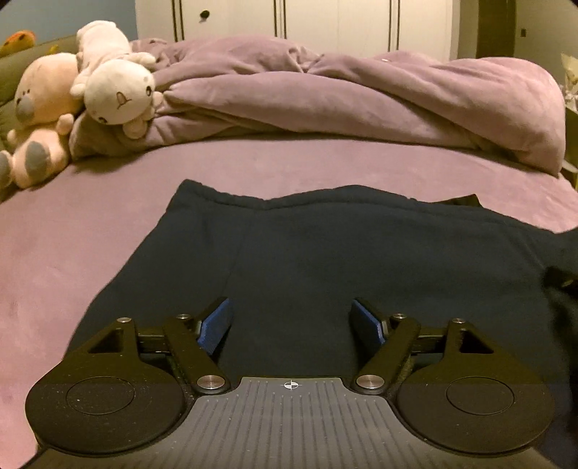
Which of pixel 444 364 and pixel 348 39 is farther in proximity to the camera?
pixel 348 39

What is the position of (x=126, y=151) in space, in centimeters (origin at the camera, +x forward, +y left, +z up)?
(53.5, 39.4, 20.6)

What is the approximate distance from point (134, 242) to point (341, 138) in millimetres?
420

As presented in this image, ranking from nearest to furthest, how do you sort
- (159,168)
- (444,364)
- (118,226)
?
(444,364) → (118,226) → (159,168)

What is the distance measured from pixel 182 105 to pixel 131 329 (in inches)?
22.59

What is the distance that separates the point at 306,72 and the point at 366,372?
2.115 ft

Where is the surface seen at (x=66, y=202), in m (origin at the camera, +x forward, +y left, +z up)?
(0.391, 0.445, 0.068)

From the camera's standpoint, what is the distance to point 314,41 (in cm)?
150.7

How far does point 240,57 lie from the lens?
53.2 cm

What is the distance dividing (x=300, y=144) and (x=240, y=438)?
50.5cm

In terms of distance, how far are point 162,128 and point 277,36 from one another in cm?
153.2

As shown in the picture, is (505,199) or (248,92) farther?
(248,92)

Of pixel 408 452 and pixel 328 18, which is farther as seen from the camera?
pixel 328 18

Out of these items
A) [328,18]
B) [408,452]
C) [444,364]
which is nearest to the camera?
[408,452]

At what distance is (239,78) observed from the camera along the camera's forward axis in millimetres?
492

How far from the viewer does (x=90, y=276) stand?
247 mm

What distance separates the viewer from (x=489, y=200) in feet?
1.07

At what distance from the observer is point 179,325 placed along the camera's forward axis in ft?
0.30

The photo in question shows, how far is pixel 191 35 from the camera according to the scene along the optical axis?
151.1 cm

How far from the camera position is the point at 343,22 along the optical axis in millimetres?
1379

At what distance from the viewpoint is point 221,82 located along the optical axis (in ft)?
1.60

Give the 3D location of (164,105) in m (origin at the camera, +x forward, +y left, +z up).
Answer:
(0.525, 0.296, 0.307)

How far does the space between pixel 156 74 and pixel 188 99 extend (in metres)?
0.20
